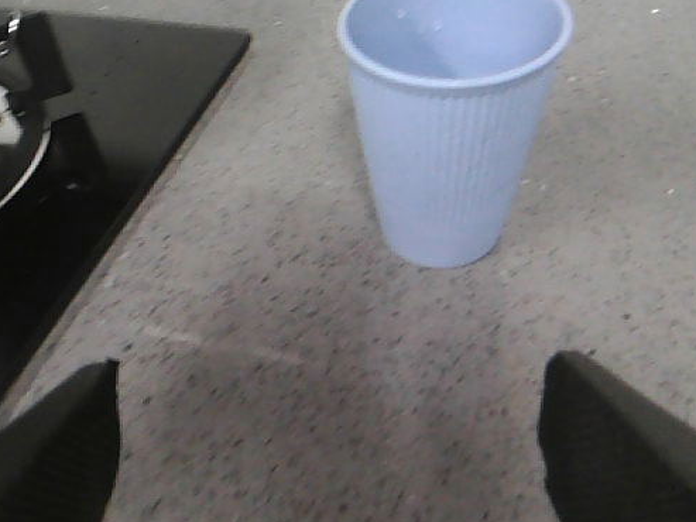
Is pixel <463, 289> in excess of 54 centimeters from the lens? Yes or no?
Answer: No.
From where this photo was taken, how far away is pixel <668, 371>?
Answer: 26.6 centimeters.
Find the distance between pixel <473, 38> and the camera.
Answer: 27.9 centimeters.
